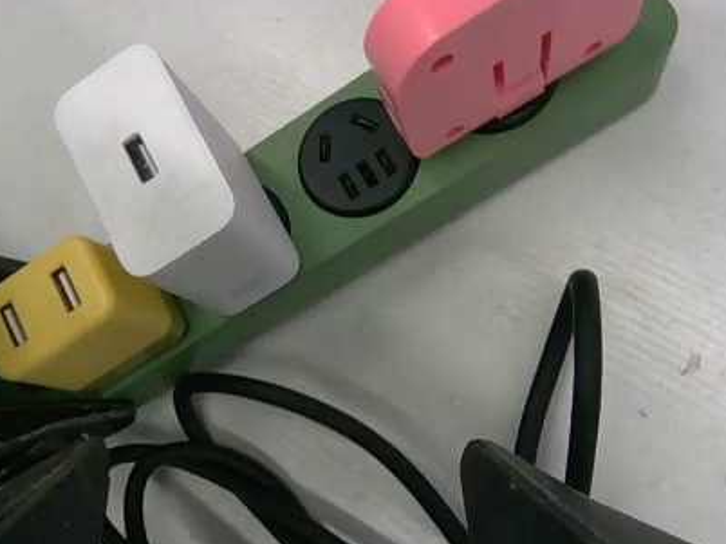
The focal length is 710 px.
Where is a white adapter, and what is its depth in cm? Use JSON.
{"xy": [186, 212], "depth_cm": 15.9}
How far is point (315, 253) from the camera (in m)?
0.204
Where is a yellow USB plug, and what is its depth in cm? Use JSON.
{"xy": [69, 324], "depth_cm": 18.2}
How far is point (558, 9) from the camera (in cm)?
14.1
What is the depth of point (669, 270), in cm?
21.6
